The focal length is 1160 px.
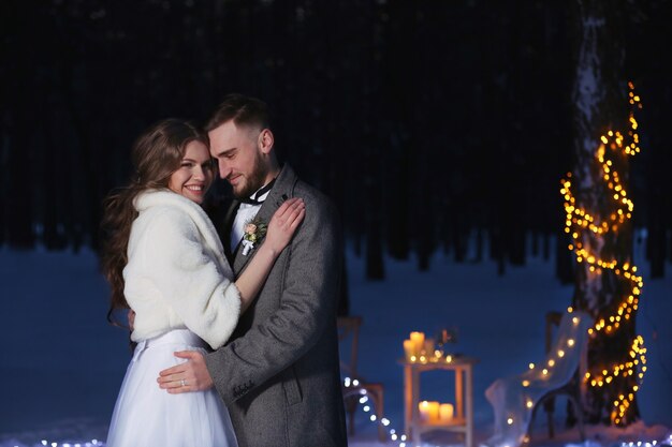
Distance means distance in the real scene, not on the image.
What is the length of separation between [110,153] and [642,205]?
31.8 meters

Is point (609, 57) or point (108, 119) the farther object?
point (108, 119)

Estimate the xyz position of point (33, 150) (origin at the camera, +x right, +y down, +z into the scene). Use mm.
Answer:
(-13362, -3228, 51375)

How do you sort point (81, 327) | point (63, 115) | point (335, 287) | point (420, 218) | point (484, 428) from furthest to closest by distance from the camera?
point (63, 115) → point (420, 218) → point (81, 327) → point (484, 428) → point (335, 287)

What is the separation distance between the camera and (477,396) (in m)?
10.9

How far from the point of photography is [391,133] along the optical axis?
30094 mm

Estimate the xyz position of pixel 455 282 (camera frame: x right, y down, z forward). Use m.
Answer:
(2.93, 1.44, 28.41)

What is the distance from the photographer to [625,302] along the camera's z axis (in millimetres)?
9602

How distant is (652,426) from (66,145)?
139ft

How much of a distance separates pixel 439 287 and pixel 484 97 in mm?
13781

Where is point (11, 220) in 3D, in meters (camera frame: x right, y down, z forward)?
(-11.26, -0.11, 40.28)

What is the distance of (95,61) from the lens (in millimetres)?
36781

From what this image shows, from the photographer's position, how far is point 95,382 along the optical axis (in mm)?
11719

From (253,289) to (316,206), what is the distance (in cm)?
38

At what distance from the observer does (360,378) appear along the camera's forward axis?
9.31 m

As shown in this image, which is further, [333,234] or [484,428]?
[484,428]

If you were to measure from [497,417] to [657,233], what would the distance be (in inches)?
827

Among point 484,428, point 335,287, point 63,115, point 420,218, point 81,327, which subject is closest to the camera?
point 335,287

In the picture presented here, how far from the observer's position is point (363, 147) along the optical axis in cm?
3056

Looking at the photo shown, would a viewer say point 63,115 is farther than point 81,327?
Yes

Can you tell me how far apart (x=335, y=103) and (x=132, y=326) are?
21.4 metres

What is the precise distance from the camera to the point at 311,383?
420cm

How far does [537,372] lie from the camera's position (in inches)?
352
